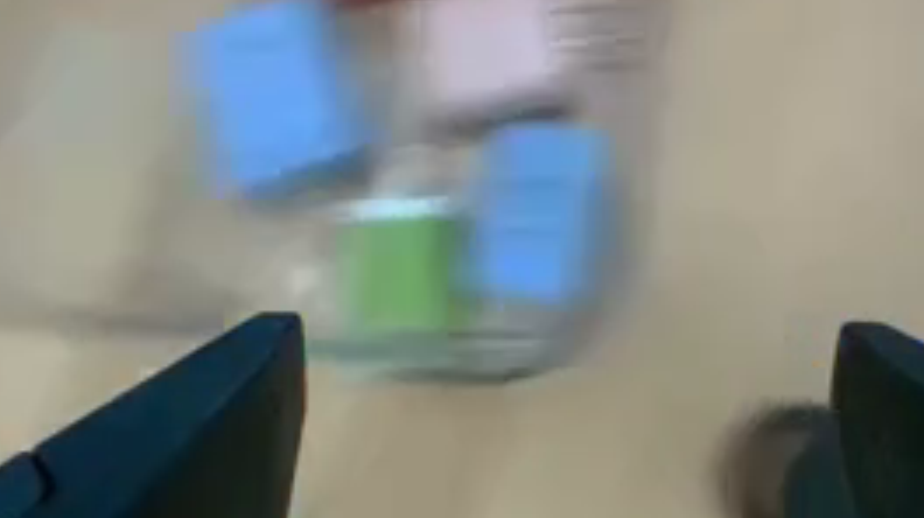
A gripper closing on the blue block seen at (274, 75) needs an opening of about 47 mm.
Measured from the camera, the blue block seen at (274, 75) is 349 mm away.
